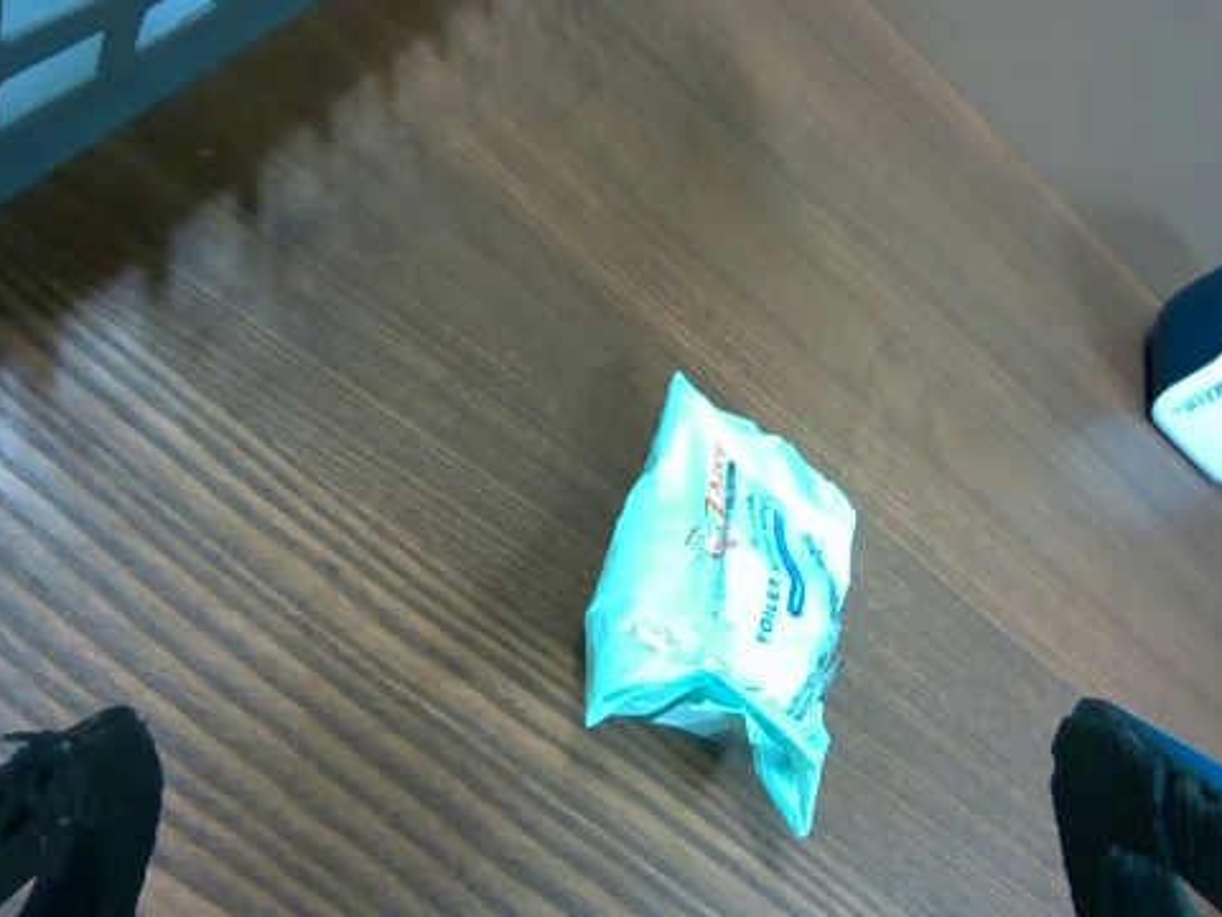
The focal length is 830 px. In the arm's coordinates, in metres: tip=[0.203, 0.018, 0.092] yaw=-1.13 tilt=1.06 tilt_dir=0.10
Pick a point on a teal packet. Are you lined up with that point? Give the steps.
Teal packet: pixel (711, 620)
Where the gripper would land, going straight down: (354, 825)
Error right in the picture ≈ 0.074 m
Error up in the picture ≈ 0.050 m
Picture right, in the arm's axes = (cos(yaw), sin(yaw)) = (cos(-1.13), sin(-1.13)) = (0.427, -0.904)
Picture up, in the arm's axes = (-sin(yaw), cos(yaw)) = (0.904, 0.427)
Move = error right * picture right + error up * picture up = 0.074 * (0.427, -0.904) + 0.050 * (0.904, 0.427) = (0.077, -0.046) m
Goal = tip + move = (0.203, 0.018) + (0.077, -0.046) = (0.280, -0.028) m
Distance to move = sqrt(0.077^2 + (-0.046)^2) = 0.090 m
Lined up (within 0.02 m)? 0.090 >= 0.02, so no
